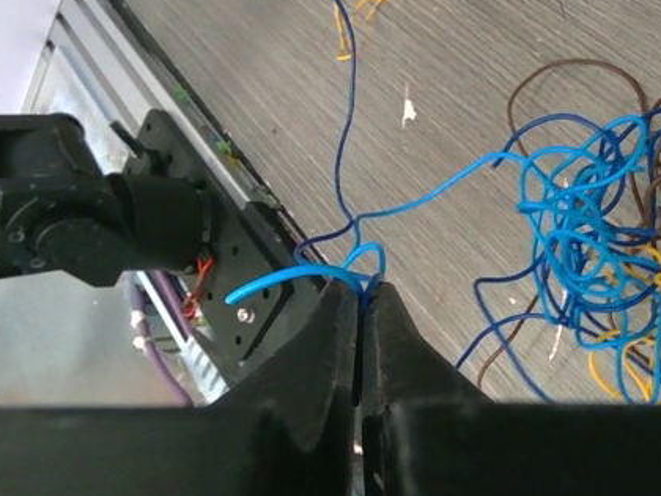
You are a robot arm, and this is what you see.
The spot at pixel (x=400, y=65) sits 357 millimeters from the camera.
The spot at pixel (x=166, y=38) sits 520 millimeters from the camera.
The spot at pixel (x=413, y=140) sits 352 millimeters from the camera.
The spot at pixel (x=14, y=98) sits 685 millimeters from the camera.
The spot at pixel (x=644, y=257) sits 255 millimeters from the camera.
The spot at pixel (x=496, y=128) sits 316 millimeters from the camera.
